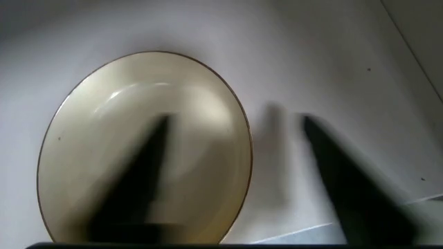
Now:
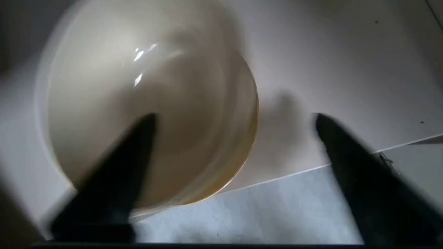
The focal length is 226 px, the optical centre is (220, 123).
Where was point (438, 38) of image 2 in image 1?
[428, 89]
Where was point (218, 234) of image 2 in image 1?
out of view
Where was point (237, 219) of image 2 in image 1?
out of view
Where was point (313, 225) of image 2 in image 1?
out of view
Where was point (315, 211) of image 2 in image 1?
out of view
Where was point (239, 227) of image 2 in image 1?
out of view
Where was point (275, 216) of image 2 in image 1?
out of view
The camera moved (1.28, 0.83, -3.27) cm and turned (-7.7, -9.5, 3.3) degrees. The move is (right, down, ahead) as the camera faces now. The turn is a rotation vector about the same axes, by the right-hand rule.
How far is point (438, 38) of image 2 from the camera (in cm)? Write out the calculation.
Same point in image 1: (428, 89)
Lens distortion: small
Corrected for the turn = (428, 89) rotated by (7.7, 9.5, -3.3) degrees = (517, 30)
Disparity in x = 517 − 438 = 79 px
Pixels from centre = 517 − 220 = 297 px
Depth = (focal length × move right − pixels from centre × move ahead) ÷ disparity = (226 × 1.28 − 297 × (-3.27)) ÷ 79 = (289.28 − (-971.19)) ÷ 79 = 1260.47 ÷ 79 = 16.0 cm
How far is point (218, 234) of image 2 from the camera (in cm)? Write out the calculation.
Same point in image 1: out of view, so can't triangulate
Estimated depth ≈ 62.0 cm
